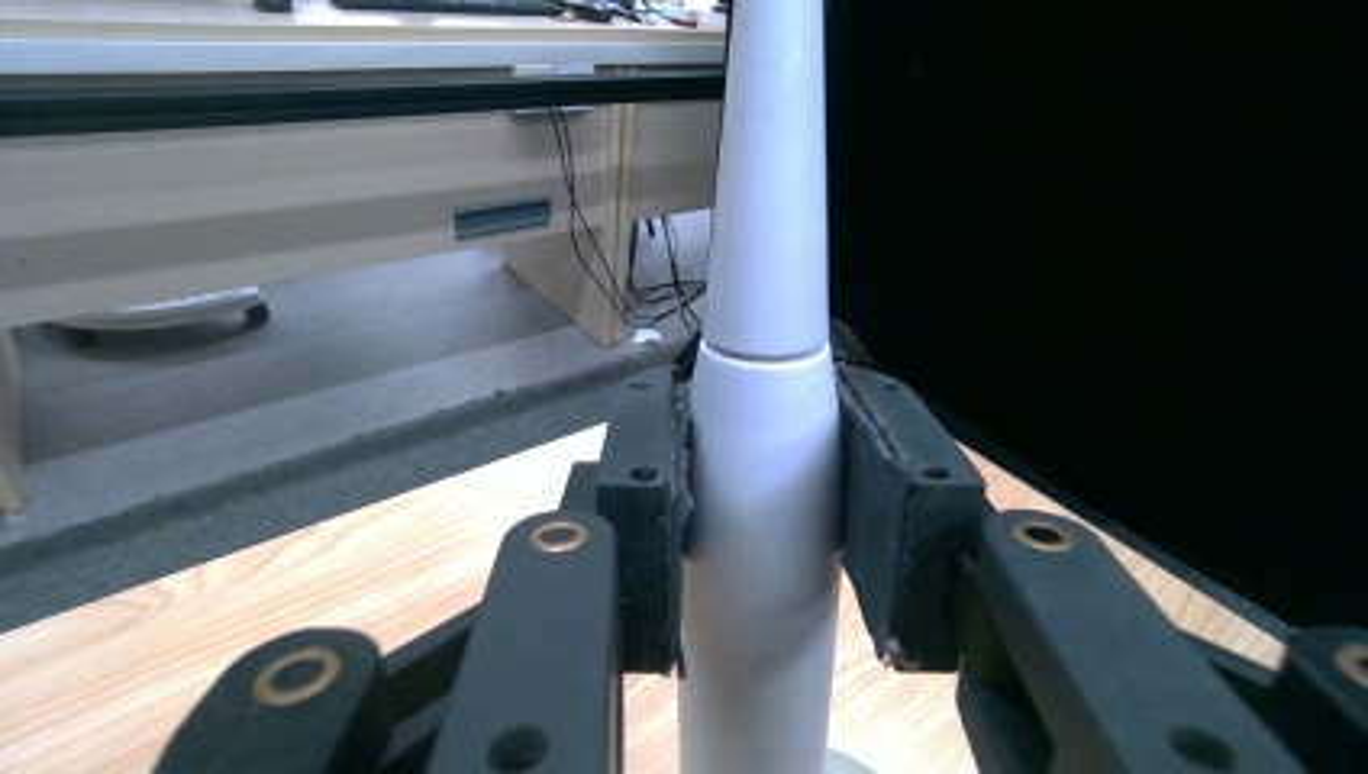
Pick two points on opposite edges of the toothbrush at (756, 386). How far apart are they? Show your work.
Physical span ≈ 2.0 cm
Edge pixels: (690, 385), (838, 389)
Span in pixels = √((838 - 690)² + (389 - 385)²) = 148 px
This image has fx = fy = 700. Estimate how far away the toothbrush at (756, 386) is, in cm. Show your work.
Depth = focal length · physical span / span in pixels = 700 · 2.0 / 148 = 9.5 cm
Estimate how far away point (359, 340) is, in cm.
163.7
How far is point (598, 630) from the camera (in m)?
0.058
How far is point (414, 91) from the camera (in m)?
1.035
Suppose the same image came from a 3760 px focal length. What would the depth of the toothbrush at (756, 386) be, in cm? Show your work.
Depth = focal length · physical span / span in pixels = 3760 · 2.0 / 148 = 50.8 cm
